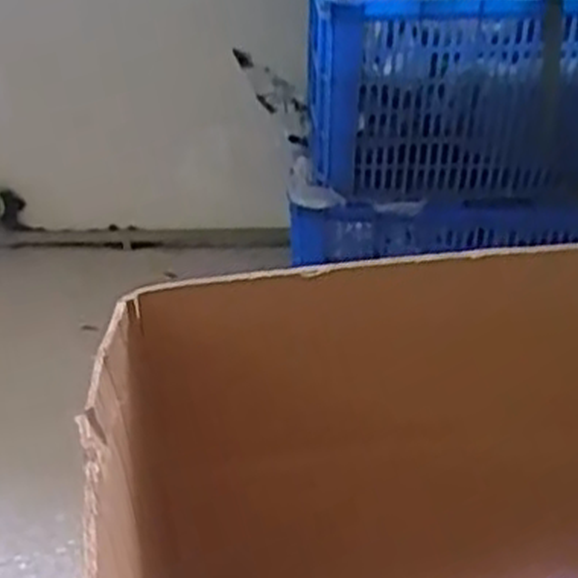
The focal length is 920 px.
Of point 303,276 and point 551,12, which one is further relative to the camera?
point 551,12

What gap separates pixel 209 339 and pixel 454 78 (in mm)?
725

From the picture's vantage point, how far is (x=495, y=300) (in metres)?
0.872

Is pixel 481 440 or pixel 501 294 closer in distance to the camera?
pixel 501 294

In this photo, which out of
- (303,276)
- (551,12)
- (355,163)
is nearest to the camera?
(303,276)

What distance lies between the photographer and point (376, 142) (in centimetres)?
147.6

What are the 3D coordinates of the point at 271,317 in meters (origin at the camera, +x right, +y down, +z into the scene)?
(-0.017, 0.026, 0.849)

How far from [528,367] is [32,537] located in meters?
0.807

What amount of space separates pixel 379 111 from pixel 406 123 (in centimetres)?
4.7

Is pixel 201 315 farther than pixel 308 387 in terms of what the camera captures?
No

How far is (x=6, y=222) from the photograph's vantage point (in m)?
2.303

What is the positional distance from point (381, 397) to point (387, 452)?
79 mm

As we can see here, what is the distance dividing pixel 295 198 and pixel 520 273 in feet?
2.506

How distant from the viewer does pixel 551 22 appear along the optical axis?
1.308 meters

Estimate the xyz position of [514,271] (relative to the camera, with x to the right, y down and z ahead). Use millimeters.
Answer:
(203, -15, 851)

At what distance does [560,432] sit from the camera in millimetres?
975

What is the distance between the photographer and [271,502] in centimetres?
100.3

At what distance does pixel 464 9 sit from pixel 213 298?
721 millimetres

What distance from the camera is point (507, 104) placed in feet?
4.620

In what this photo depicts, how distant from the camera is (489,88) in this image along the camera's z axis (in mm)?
1412

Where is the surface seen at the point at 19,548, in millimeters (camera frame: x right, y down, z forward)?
(-404, 389, 1327)

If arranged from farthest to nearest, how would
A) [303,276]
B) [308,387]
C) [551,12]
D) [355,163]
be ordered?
1. [355,163]
2. [551,12]
3. [308,387]
4. [303,276]

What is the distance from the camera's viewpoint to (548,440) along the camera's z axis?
3.222ft
